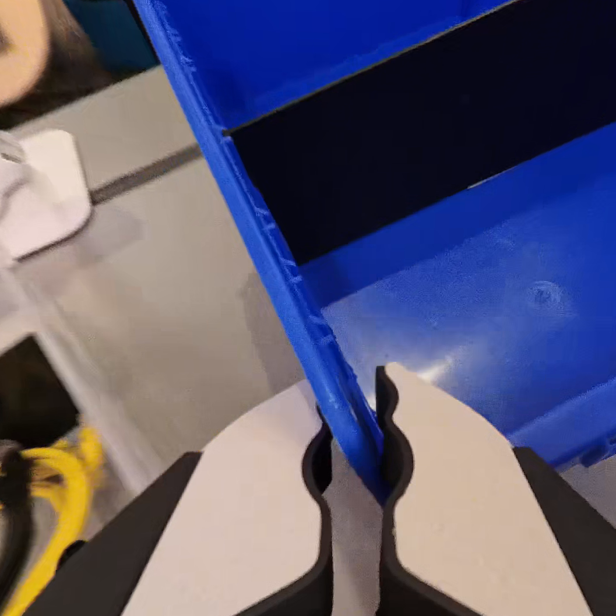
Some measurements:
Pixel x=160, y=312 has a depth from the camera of 0.365 meters.
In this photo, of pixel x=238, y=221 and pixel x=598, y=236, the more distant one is pixel x=598, y=236.
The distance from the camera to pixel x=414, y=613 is 0.060 meters.
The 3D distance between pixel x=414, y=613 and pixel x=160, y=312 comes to 0.330 meters.
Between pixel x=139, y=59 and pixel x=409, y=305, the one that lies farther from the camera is pixel x=139, y=59.
